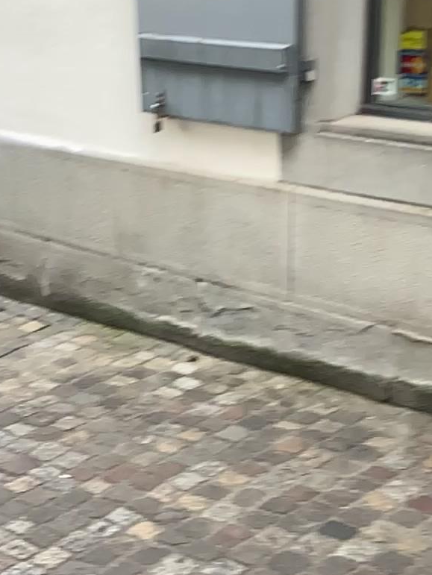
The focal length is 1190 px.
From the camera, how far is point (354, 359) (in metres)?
3.95

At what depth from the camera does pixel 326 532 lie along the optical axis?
10.2 feet

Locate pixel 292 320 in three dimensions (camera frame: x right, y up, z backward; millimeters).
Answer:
(259, -113, -4064)

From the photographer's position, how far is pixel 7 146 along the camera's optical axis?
15.8 feet

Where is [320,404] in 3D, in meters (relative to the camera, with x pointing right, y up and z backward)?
(0.35, -0.39, -3.95)

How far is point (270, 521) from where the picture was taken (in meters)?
3.18

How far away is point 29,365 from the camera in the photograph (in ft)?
14.4

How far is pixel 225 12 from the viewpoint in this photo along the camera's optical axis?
3.87m

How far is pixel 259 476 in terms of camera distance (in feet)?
11.3

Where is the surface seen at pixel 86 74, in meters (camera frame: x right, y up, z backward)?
(-0.48, 0.77, -4.45)

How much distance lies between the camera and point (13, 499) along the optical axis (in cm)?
338

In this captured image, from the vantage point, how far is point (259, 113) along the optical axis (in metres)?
3.92
